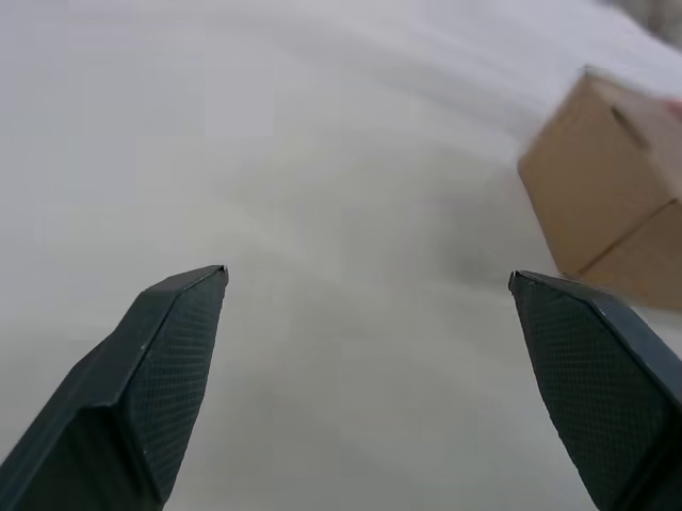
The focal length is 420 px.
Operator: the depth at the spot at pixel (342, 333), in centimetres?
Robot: Approx. 12.4 centimetres
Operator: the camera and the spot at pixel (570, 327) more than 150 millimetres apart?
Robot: No
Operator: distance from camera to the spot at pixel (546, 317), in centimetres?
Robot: Approx. 8.6 centimetres
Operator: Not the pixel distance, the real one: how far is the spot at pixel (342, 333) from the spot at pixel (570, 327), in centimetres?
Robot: Approx. 6.4 centimetres
